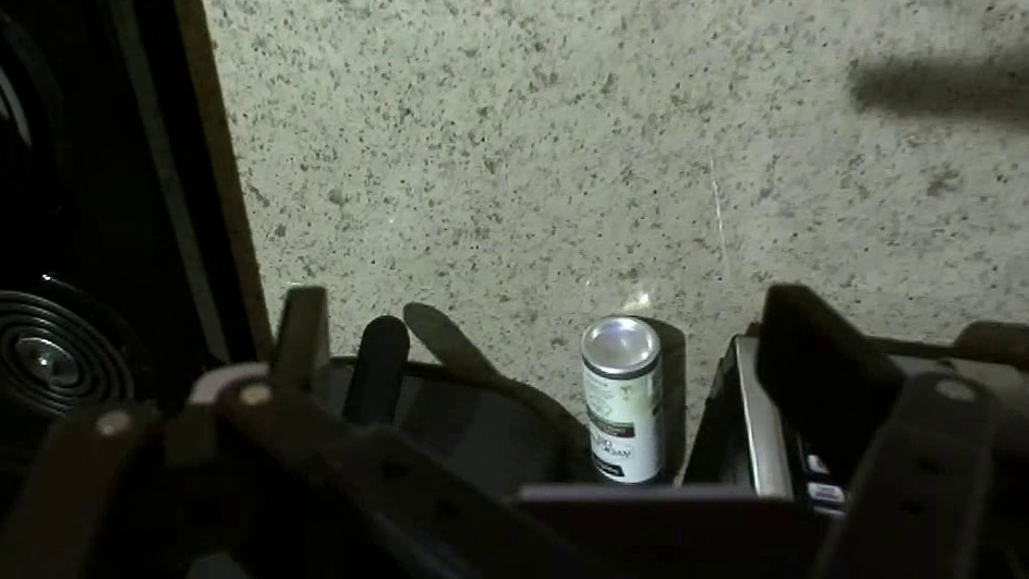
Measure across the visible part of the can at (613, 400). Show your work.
Physical span ~ 5.1 cm
Endpoints: (586, 402), (662, 397)
Apparent span = sqrt((662 - 586)**2 + (402 - 397)**2) = 76 px
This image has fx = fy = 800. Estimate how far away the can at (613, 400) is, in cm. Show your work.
Depth = focal length * physical span / apparent span = 800 * 5.1 / 76 = 53.7 cm
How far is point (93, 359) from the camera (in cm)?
62.6
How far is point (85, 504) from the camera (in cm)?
9.1
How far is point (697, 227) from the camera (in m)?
0.50
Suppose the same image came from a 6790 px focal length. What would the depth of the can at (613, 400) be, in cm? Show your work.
Depth = focal length * physical span / apparent span = 6790 * 5.1 / 76 = 455.6 cm
